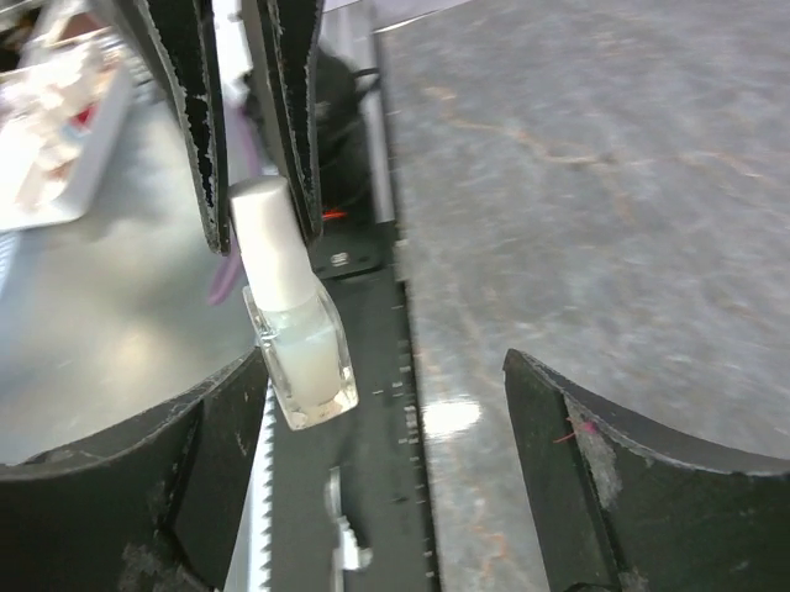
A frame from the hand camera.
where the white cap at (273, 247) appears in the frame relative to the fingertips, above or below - Above.
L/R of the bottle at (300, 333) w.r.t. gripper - Left.
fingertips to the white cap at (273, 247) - 56 millimetres.
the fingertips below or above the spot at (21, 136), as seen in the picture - Below.
